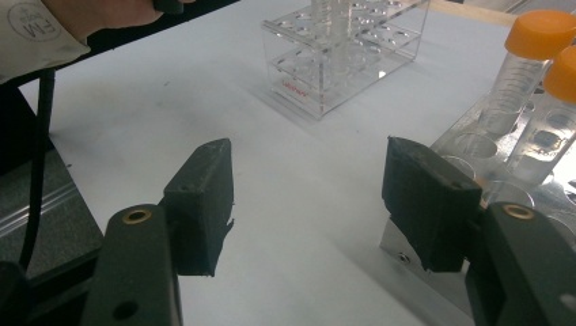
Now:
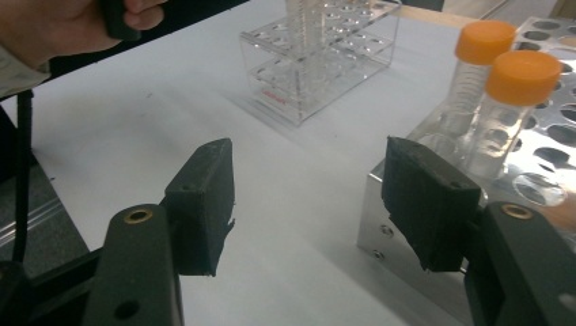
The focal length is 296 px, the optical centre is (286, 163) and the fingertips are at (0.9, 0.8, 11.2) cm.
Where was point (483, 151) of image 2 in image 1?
[530, 154]
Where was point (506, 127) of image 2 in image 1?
[559, 128]
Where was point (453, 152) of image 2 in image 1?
[493, 154]
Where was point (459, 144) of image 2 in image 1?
[501, 145]
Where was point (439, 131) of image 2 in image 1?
[476, 130]
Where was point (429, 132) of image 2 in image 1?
[466, 131]
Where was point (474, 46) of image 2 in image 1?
[531, 39]
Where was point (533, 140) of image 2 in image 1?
out of view
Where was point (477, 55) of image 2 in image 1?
[533, 48]
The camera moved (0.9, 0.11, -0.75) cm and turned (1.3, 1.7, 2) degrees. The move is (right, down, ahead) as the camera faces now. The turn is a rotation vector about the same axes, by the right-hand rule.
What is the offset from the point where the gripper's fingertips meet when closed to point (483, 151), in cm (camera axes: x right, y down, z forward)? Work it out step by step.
Match in image 1: (530, 154)
Lens distortion: small
Without the rotation = (530, 154) rotated by (-1.3, -1.7, -2) degrees = (515, 153)
Parallax in x = 515 - 483 = 32 px
Pixels from centre = 515 - 286 = 229 px
Depth = (focal length × move right - pixels from centre × move ahead) / parallax = (296 × 0.9 - 229 × (-0.75)) / 32 = (266.4 - (-171.75)) / 32 = 438.15 / 32 = 13.7 cm
Right of the camera = (x - centre x) × depth / focal length = (483 - 286) × 13.7 / 296 = 9.1 cm
Down from the camera = (y - centre y) × depth / focal length = (151 - 163) × 13.7 / 296 = -0.6 cm
Offset = (right, down, depth) - fingertips = (9.1, -0.6, 13.7) - (0.9, 0.8, 11.2) = (8.2, -1.4, 2.5) cm
Between the fingers? no
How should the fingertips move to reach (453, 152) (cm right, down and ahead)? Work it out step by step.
Match in image 1: (493, 154)
Lens distortion: small
Without the rotation = (493, 154) rotated by (-1.3, -1.7, -2) degrees = (480, 154)
Parallax in x = 480 - 453 = 27 px
Pixels from centre = 480 - 286 = 194 px
Depth = (focal length × move right - pixels from centre × move ahead) / parallax = (296 × 0.9 - 194 × (-0.75)) / 27 = (266.4 - (-145.5)) / 27 = 411.9 / 27 = 15.3 cm
Right of the camera = (x - centre x) × depth / focal length = (453 - 286) × 15.3 / 296 = 8.6 cm
Down from the camera = (y - centre y) × depth / focal length = (152 - 163) × 15.3 / 296 = -0.6 cm
Offset = (right, down, depth) - fingertips = (8.6, -0.6, 15.3) - (0.9, 0.8, 11.2) = (7.7, -1.4, 4.1) cm
Between the fingers? no
